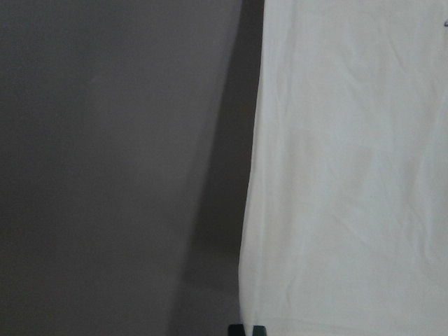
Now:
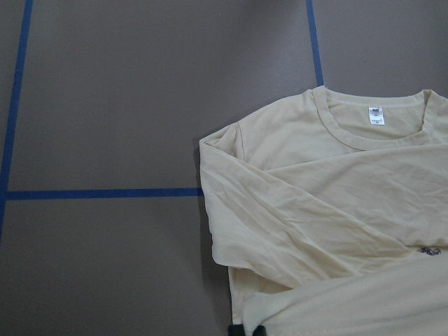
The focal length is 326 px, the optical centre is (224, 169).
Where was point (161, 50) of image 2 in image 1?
out of view
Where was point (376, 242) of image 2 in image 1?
out of view
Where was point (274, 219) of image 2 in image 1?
out of view
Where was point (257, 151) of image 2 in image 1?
out of view
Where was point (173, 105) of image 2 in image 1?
out of view
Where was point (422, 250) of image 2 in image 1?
out of view
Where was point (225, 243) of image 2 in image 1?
out of view
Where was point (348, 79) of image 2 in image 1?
out of view
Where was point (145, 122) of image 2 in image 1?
out of view
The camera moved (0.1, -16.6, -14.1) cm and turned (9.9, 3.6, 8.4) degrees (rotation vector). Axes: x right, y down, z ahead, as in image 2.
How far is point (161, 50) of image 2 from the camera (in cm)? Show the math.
Same point in image 1: out of view, so can't triangulate
Depth by eye ≈ 44.2 cm
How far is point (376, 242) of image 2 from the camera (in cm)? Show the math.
Same point in image 1: out of view, so can't triangulate
Depth by eye ≈ 39.6 cm
